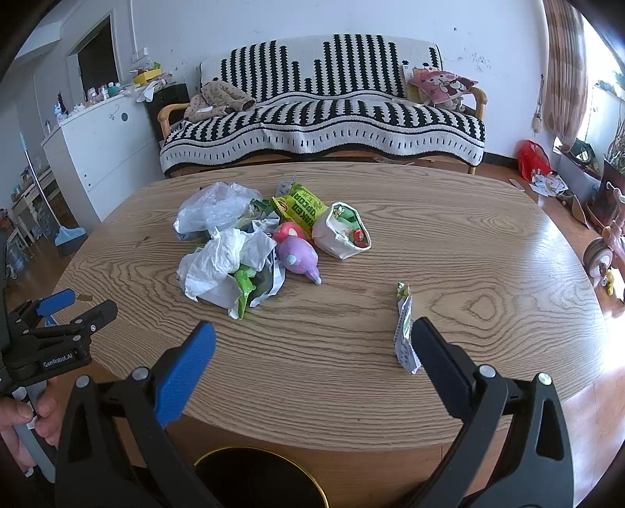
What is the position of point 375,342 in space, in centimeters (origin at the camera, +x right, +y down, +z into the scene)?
(6.2, 8.7, 22.7)

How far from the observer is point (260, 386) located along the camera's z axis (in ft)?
0.662

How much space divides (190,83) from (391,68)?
145.3 centimetres

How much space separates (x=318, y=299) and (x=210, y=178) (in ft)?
1.484

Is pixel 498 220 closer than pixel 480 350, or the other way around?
pixel 480 350

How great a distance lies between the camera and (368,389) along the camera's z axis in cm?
19.2

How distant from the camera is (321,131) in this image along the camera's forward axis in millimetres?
913

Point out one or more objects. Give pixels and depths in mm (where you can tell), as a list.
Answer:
- purple pouch (299, 256): 260 mm
- green snack bag (301, 207): 330 mm
- oval wooden bench (469, 250): 302 mm
- lone flat wrapper (404, 328): 217 mm
- striped sofa (324, 117): 892 mm
- gold-rimmed bin (258, 477)

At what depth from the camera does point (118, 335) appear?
9.47 inches

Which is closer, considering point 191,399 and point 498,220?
point 191,399

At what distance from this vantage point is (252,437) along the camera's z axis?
16.5cm

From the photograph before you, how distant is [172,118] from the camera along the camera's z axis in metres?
1.045

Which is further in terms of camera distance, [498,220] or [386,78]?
[386,78]

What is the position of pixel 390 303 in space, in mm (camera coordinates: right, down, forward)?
(86, 54, 258)

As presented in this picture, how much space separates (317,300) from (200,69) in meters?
1.815

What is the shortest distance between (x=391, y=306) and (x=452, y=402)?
0.640 feet

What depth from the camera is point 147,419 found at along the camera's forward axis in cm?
4.3

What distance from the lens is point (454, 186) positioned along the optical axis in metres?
0.434
